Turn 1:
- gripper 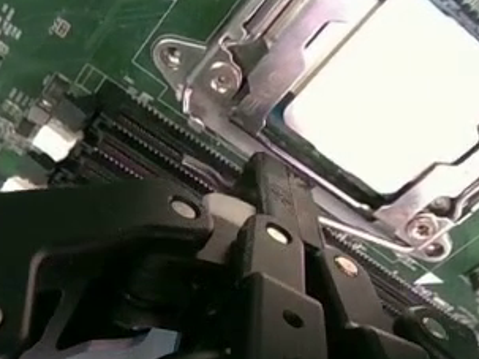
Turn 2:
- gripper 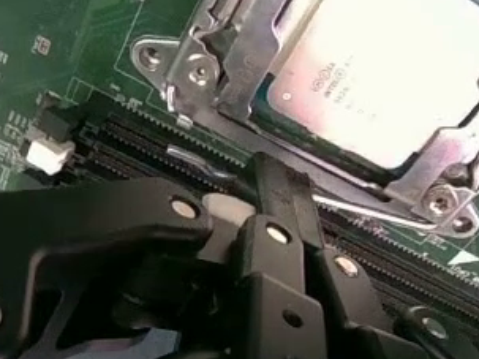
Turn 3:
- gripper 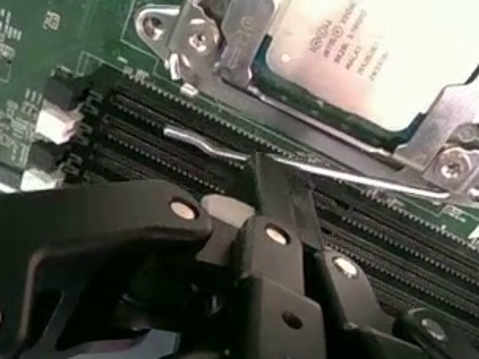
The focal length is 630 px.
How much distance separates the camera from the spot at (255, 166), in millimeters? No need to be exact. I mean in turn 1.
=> 148 mm
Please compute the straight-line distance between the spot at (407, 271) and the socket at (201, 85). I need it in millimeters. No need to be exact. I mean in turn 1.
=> 87 mm
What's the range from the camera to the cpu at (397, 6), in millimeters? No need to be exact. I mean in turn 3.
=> 139 mm
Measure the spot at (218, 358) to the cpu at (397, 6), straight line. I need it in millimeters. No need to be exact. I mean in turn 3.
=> 89 mm
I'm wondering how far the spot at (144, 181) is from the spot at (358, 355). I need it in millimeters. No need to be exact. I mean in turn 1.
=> 48 mm
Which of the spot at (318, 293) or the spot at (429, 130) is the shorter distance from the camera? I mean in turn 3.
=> the spot at (318, 293)
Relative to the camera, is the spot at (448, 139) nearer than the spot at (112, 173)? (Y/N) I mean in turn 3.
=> Y
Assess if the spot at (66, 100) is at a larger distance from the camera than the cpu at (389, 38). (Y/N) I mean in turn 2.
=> Y
